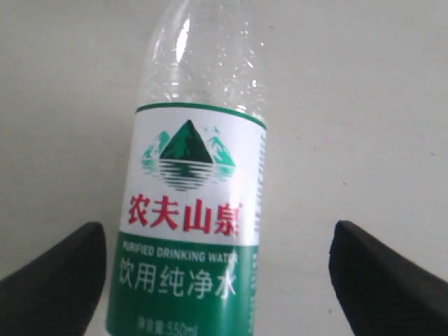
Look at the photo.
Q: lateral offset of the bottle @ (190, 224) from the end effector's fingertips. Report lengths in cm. left by 1.2 cm
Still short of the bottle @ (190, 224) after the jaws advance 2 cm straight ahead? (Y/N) N
